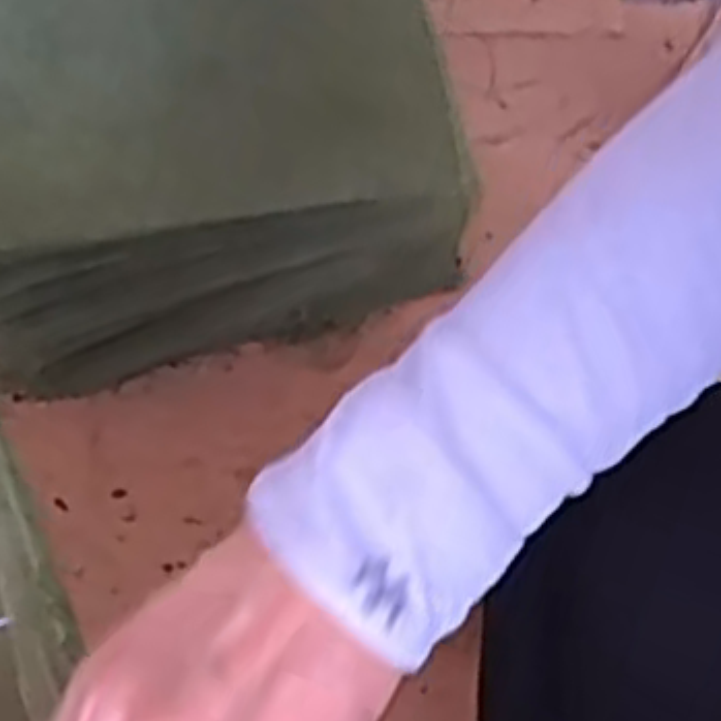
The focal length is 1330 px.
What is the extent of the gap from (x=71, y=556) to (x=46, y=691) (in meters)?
0.47

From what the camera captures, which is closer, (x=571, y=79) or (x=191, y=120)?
(x=191, y=120)

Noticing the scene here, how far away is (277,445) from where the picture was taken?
928 millimetres

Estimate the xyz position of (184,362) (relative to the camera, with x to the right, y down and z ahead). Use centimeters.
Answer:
(-12.8, 0.2, 96.0)

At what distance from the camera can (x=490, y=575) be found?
351 mm

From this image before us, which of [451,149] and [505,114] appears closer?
[451,149]

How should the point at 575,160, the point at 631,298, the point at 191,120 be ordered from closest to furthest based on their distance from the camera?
the point at 631,298
the point at 191,120
the point at 575,160

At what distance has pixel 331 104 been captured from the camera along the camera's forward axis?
851mm

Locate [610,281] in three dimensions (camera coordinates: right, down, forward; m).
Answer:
(0.062, -0.020, 0.339)

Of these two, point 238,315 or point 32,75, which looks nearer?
point 32,75

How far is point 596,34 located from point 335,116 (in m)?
0.40

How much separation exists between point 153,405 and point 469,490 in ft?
2.01

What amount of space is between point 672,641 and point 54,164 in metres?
0.51

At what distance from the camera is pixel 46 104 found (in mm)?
819

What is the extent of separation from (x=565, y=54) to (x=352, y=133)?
0.38 metres

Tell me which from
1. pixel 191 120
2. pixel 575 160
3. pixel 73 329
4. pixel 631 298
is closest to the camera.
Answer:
pixel 631 298

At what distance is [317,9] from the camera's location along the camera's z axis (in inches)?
34.93

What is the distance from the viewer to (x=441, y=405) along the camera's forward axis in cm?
34.3

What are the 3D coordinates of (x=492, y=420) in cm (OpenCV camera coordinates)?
(3.3, 1.5, 33.9)

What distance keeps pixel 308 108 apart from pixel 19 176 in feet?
0.62

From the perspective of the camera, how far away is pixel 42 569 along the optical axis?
41.4 cm

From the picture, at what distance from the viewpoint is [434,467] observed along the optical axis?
339mm

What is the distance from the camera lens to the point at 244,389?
0.94 m
